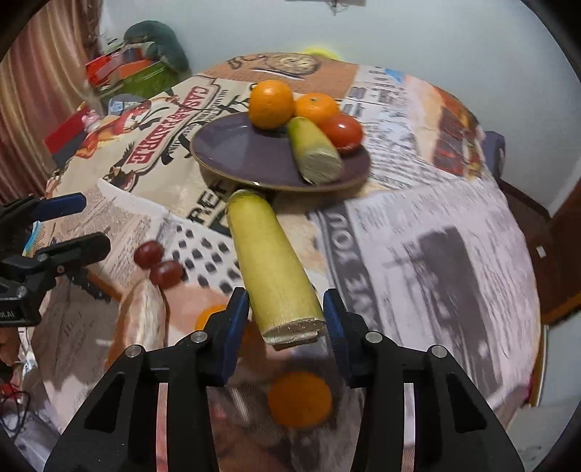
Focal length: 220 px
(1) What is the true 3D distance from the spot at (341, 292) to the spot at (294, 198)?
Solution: 0.090m
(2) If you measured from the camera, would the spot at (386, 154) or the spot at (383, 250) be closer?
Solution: the spot at (383, 250)
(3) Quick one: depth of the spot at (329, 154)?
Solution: 0.164m
